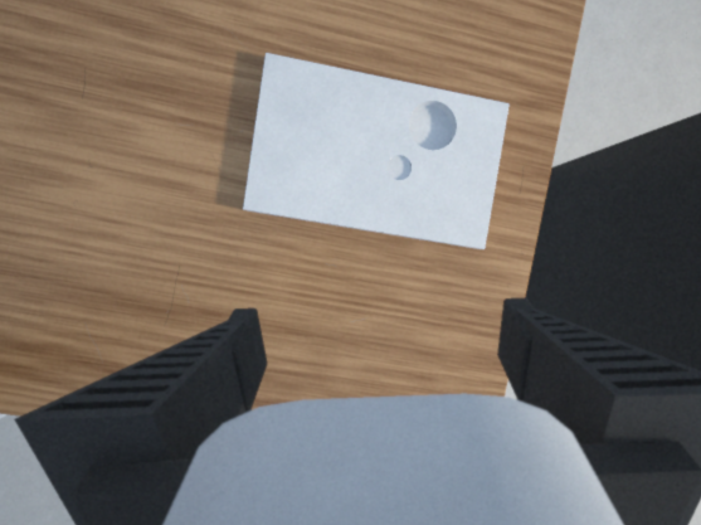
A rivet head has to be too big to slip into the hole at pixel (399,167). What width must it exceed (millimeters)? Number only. 22
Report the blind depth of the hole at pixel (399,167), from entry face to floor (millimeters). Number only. 5
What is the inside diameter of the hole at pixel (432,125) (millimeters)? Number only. 43
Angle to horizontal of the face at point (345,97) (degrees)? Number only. 0
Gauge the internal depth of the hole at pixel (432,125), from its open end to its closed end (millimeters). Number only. 14
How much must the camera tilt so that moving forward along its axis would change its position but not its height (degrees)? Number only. 87
